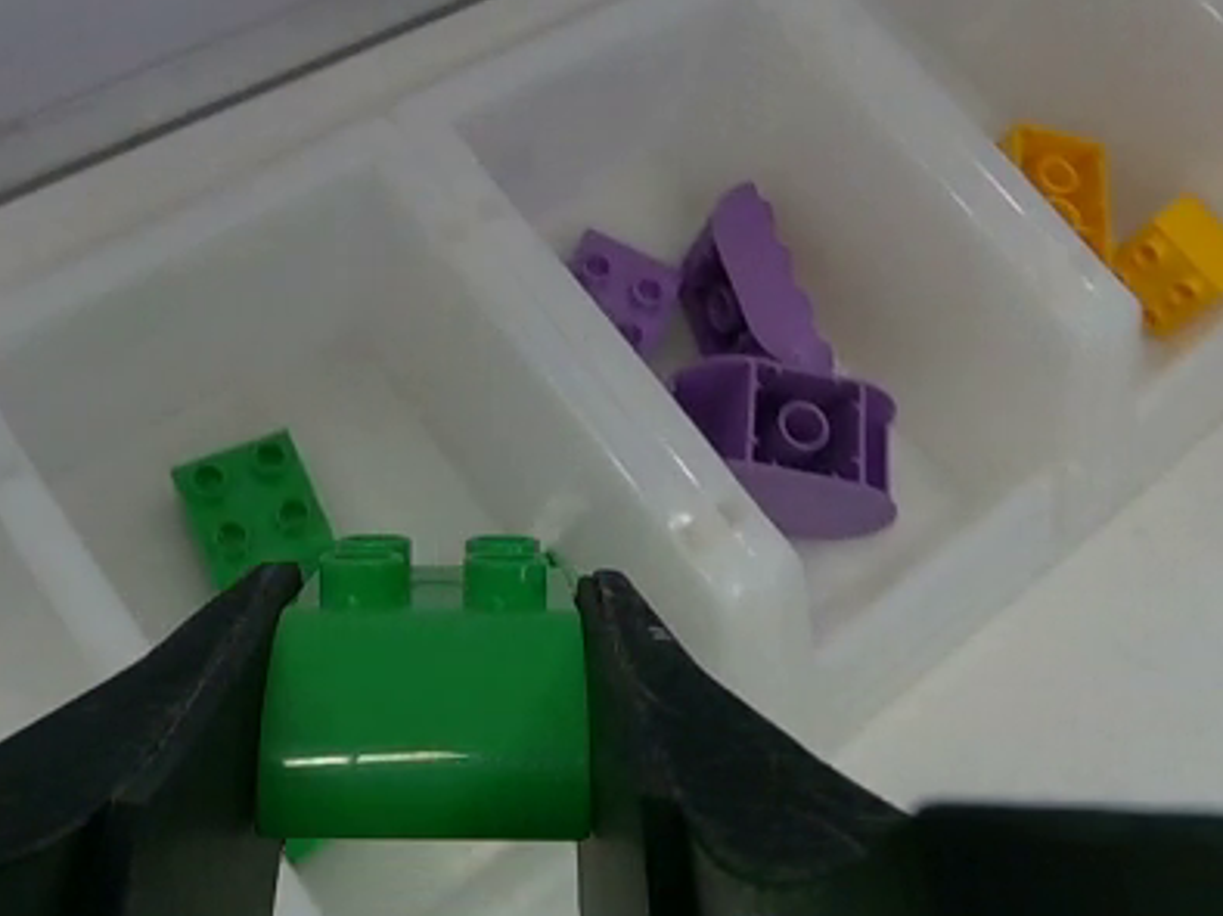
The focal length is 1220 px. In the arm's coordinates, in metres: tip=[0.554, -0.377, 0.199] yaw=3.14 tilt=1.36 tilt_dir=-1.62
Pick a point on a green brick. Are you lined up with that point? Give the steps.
Green brick: pixel (423, 740)
Where the gripper would land, going straight down: (426, 598)
Gap right in the image ~ -0.005 m
Gap up in the image ~ -0.024 m
Image right, in the arm's axes = (cos(yaw), sin(yaw)) = (cos(3.14), sin(3.14)) = (-1.000, 0.002)
Image up, in the arm's axes = (-sin(yaw), cos(yaw)) = (-0.002, -1.000)
Move = gap right * image right + gap up * image up = -0.005 * (-1.000, 0.002) + (-0.024) * (-0.002, -1.000) = (0.005, 0.024) m
Goal = tip + move = (0.554, -0.377) + (0.005, 0.024) = (0.559, -0.353) m
Distance to move = sqrt(0.005**2 + 0.024**2) = 0.025 m
Lined up (within 0.02 m)? 0.025 >= 0.02, so no
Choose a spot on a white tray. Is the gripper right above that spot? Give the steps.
White tray: pixel (895, 616)
Where the gripper would land, going straight down: (426, 598)
Gap right in the image ~ 0.129 m
Gap up in the image ~ 0.045 m
Image right, in the arm's axes = (cos(yaw), sin(yaw)) = (cos(3.14), sin(3.14)) = (-1.000, 0.002)
Image up, in the arm's axes = (-sin(yaw), cos(yaw)) = (-0.002, -1.000)
Move = gap right * image right + gap up * image up = 0.129 * (-1.000, 0.002) + 0.045 * (-0.002, -1.000) = (-0.129, -0.045) m
Goal = tip + move = (0.554, -0.377) + (-0.129, -0.045) = (0.425, -0.422) m
Distance to move = sqrt((-0.129)**2 + (-0.045)**2) = 0.137 m
Lined up (within 0.02 m)? 0.137 >= 0.02, so no
